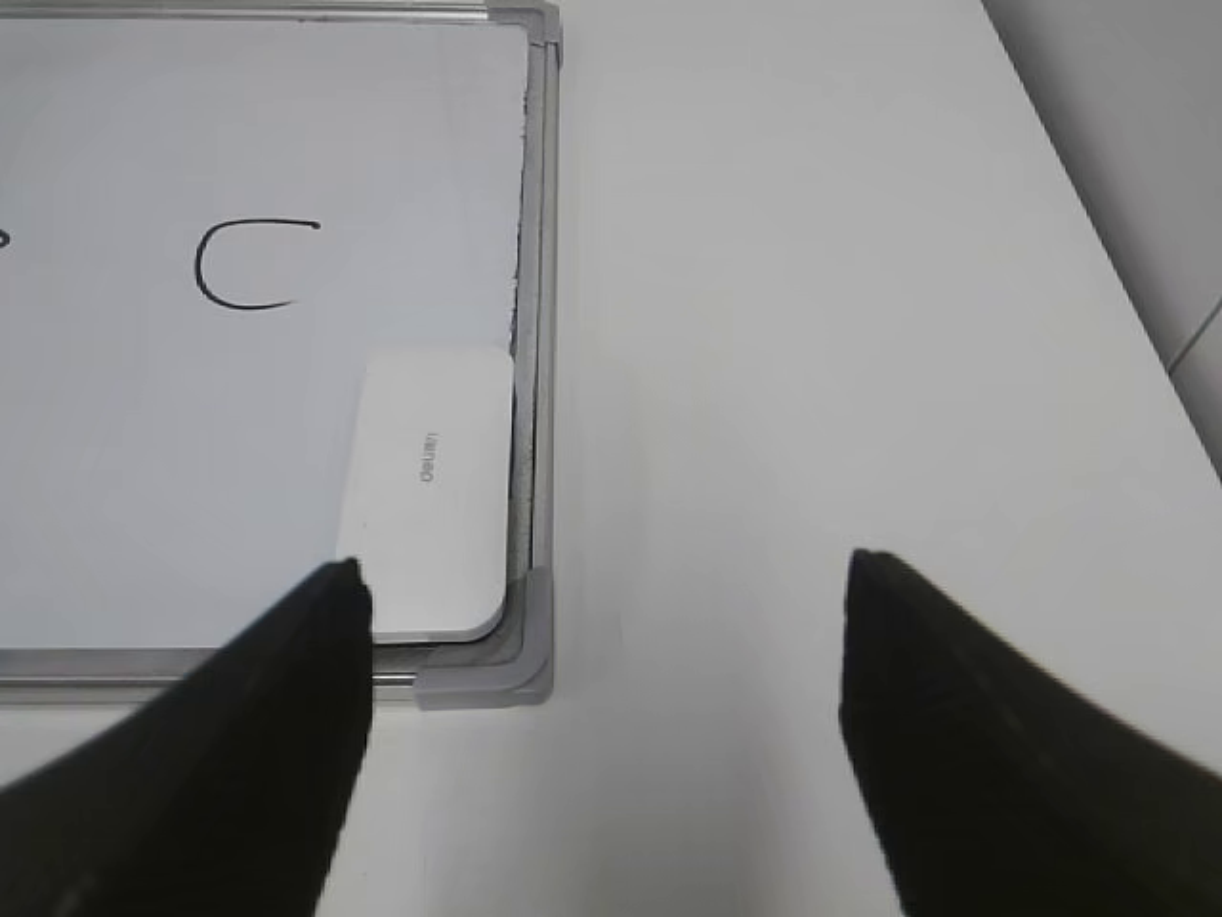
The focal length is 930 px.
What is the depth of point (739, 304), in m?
0.46
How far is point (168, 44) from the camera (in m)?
0.56
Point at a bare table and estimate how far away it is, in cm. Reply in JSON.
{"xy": [804, 287], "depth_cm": 47.0}
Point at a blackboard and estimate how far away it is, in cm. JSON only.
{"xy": [117, 480], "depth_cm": 38.1}
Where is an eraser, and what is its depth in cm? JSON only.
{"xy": [428, 488], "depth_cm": 36.1}
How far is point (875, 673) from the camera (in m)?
0.11
